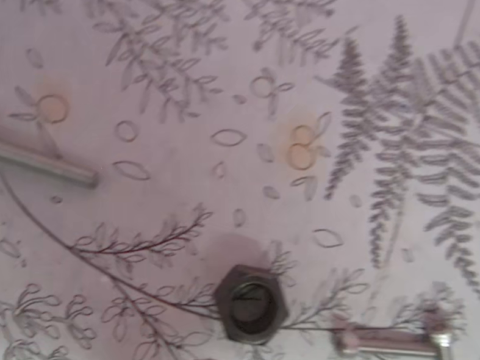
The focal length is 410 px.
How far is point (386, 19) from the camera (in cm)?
13.8
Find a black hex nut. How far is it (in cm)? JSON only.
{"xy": [250, 297], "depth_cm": 12.8}
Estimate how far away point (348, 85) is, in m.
0.137
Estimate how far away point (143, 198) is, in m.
0.130
